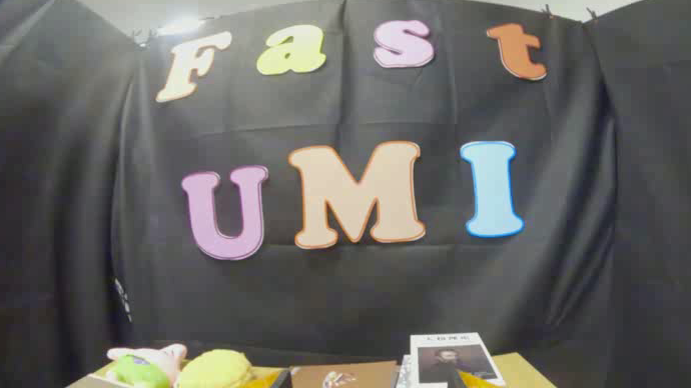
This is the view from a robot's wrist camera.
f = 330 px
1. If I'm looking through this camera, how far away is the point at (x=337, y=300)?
~93.4 centimeters.
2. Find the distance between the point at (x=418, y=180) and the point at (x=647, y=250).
~75.3 centimeters.
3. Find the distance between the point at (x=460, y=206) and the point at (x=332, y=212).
~37.6 centimeters.
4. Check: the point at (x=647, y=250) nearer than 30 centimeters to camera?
No.
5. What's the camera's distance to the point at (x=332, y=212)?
~97.6 centimeters.
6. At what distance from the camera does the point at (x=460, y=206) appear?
~92.2 centimeters.
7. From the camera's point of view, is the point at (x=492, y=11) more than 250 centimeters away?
No.
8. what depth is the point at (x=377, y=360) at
~88.0 centimeters.
